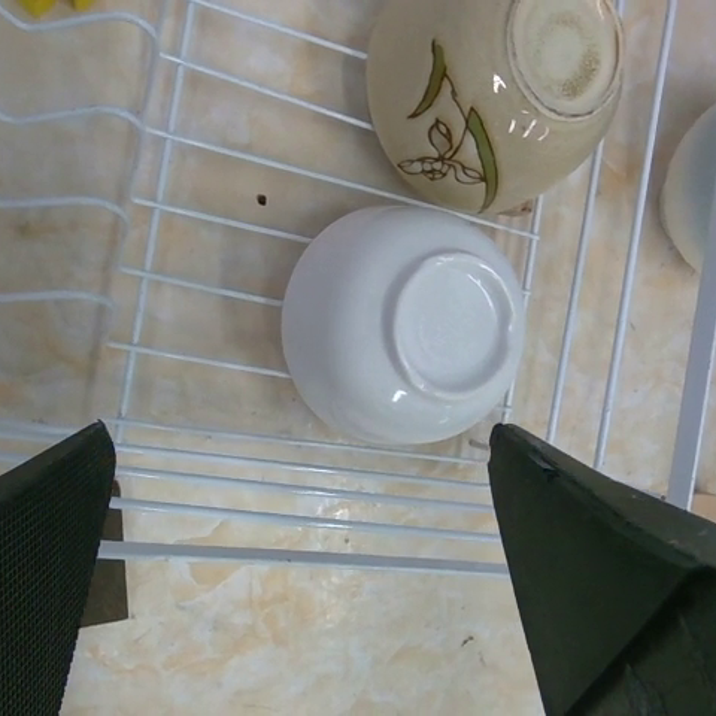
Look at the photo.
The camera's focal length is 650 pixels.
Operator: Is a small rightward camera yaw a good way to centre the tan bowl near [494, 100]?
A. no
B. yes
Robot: B. yes
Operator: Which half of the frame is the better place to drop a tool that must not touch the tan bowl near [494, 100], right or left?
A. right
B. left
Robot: B. left
